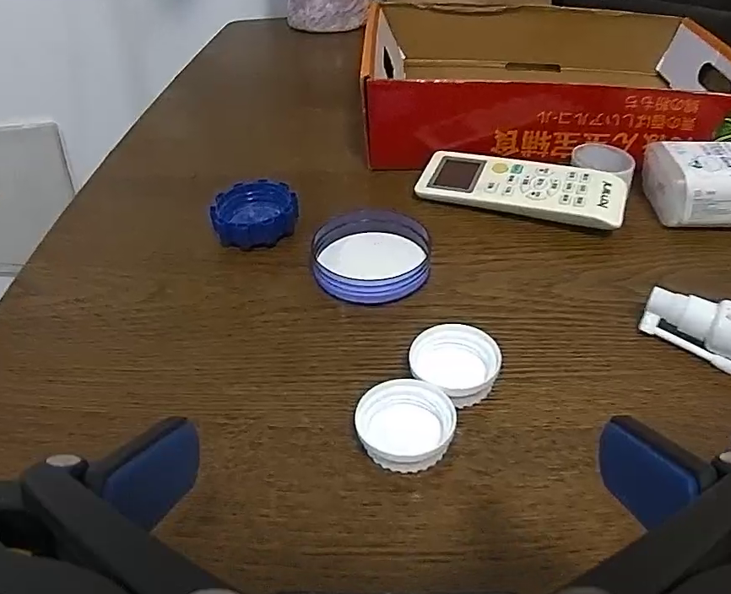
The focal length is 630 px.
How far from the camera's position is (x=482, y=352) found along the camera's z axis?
0.281m

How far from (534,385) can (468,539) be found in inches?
3.43

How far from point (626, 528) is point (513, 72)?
486 millimetres

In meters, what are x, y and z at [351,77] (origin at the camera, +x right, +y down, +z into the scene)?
(-0.015, -0.215, 0.593)

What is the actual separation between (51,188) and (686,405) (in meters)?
1.070

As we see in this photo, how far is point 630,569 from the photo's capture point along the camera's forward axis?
0.216 ft

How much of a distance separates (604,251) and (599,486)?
0.545 ft

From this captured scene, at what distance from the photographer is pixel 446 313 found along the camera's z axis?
325mm

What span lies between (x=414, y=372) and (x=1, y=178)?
1046 mm

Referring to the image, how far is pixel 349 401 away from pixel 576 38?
0.480 m

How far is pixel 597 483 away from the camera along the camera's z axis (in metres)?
0.241

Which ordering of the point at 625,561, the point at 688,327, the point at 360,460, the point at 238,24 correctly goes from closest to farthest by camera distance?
1. the point at 625,561
2. the point at 360,460
3. the point at 688,327
4. the point at 238,24

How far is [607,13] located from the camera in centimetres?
55.5

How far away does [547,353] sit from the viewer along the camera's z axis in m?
0.299

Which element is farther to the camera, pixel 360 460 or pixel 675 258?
pixel 675 258

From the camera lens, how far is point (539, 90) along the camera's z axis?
39.1 cm

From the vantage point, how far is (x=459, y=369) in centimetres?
27.5

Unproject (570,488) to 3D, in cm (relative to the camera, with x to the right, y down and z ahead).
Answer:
(8.3, 7.9, 24.1)

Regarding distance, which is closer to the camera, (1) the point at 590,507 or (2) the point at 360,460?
(1) the point at 590,507

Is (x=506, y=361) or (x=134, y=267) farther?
(x=134, y=267)

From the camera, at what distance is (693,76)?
1.715 feet

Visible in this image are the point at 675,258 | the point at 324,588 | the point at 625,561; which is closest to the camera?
the point at 625,561

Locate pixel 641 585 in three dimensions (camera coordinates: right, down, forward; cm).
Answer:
(3.1, 3.4, 6.3)
